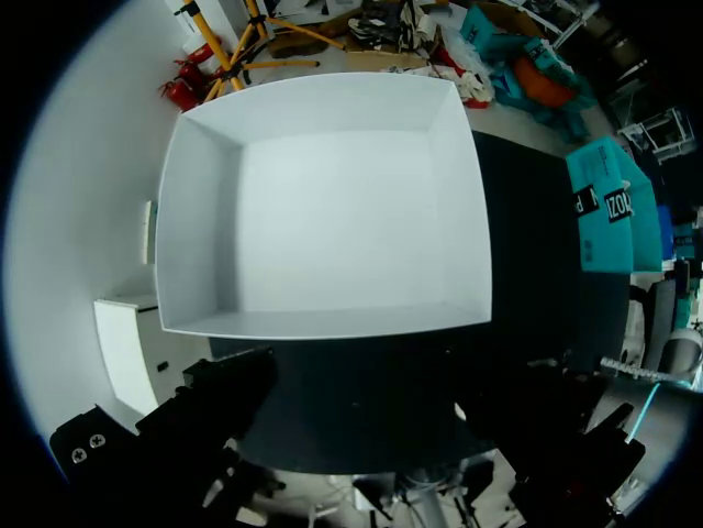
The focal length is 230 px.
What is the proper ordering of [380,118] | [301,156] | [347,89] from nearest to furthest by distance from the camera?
[347,89], [380,118], [301,156]

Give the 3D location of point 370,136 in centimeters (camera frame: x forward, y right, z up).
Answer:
(34.1, 2.2, 22.0)

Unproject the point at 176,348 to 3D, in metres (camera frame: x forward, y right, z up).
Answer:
(0.628, -0.668, -0.288)

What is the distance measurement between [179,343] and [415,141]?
36.68 inches

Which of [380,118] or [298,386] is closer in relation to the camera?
[380,118]

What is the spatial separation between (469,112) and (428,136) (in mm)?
1348

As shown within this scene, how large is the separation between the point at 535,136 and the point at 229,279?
2.094 m

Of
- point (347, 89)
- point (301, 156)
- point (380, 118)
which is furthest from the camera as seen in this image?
point (301, 156)

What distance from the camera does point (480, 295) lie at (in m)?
0.224

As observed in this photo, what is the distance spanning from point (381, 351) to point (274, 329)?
7.14 inches

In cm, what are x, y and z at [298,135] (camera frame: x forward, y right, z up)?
(34.0, -10.1, 22.8)

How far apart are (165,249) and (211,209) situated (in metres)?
0.130

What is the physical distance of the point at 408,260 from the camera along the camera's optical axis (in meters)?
0.345

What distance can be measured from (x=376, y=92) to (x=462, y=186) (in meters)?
0.167

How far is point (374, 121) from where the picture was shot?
31.4 centimetres

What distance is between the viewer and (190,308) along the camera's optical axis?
0.268 metres

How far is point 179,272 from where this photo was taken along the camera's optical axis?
24.7cm

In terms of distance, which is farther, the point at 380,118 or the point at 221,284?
the point at 221,284

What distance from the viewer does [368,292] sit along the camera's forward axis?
0.346 m

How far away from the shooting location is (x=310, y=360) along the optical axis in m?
0.346

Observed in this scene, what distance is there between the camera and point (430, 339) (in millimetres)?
346

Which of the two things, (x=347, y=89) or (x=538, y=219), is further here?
(x=538, y=219)

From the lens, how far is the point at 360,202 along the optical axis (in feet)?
1.125
